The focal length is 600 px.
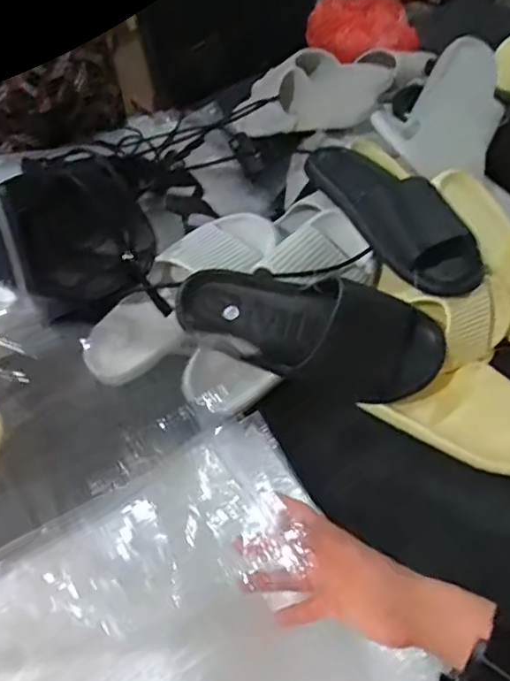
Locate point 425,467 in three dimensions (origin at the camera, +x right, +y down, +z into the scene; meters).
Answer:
(0.186, 0.138, 0.654)

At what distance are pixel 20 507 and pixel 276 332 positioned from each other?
333mm

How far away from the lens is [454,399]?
2.200ft

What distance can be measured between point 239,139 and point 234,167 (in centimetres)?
4.5

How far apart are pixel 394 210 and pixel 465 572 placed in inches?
15.39

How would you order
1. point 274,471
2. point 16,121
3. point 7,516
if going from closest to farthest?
1. point 274,471
2. point 7,516
3. point 16,121

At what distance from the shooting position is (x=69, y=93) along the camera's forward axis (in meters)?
1.048

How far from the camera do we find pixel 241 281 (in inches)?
25.71

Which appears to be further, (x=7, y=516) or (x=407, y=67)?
(x=407, y=67)

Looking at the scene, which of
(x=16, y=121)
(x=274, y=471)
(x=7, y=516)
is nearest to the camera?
(x=274, y=471)

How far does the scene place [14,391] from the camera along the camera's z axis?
662 millimetres

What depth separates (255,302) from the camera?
647 mm

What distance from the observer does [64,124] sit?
1076mm

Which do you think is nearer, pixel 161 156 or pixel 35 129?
pixel 161 156

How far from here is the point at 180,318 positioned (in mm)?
646

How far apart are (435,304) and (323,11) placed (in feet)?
3.042

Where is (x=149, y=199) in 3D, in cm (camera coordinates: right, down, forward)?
(-16.2, -21.7, 93.6)

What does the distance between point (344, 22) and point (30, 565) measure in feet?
3.891

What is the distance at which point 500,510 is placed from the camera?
24.86 inches

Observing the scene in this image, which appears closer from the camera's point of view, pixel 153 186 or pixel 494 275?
pixel 494 275

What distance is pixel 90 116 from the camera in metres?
1.143

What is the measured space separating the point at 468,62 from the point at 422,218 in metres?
0.437

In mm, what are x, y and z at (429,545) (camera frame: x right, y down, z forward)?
(184, 217, 635)
